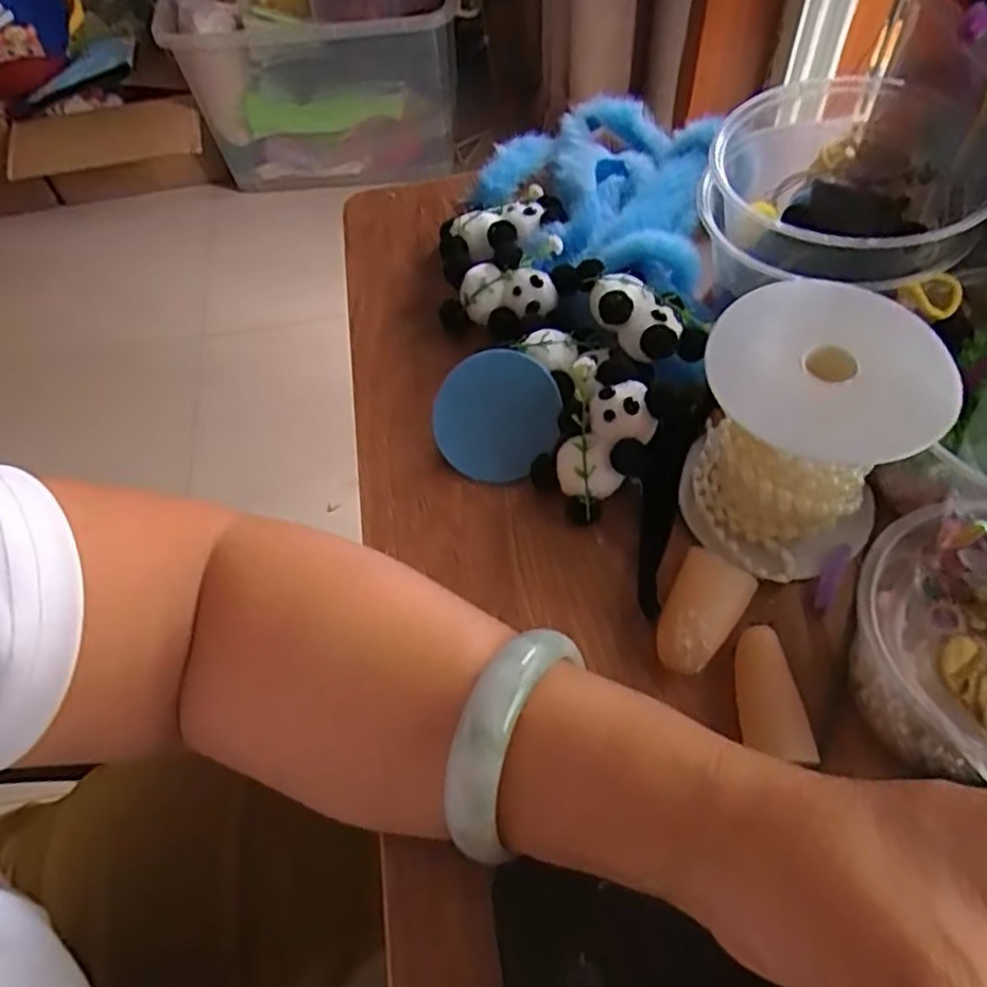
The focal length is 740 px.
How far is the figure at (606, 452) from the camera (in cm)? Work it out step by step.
Edges: (547, 488), (657, 391)
Real size ≈ 6.2 cm
Size in the image = √((657 − 547)² + (488 − 391)²) = 147 px
Distance from the camera = focal length × real size / size in the image = 740 × 6.2 / 147 = 31.2 cm
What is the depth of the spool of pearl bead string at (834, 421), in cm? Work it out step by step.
Edges: (903, 307), (691, 531)
Real size ≈ 11.7 cm
Size in the image = √((903 − 691)² + (531 − 307)²) = 308 px
Distance from the camera = focal length × real size / size in the image = 740 × 11.7 / 308 = 28.1 cm
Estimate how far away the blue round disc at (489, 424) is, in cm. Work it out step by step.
Edges: (496, 349), (496, 484)
Real size ≈ 6.0 cm
Size in the image = 484 − 349 = 135 px
Distance from the camera = focal length × real size / size in the image = 740 × 6.0 / 135 = 32.9 cm
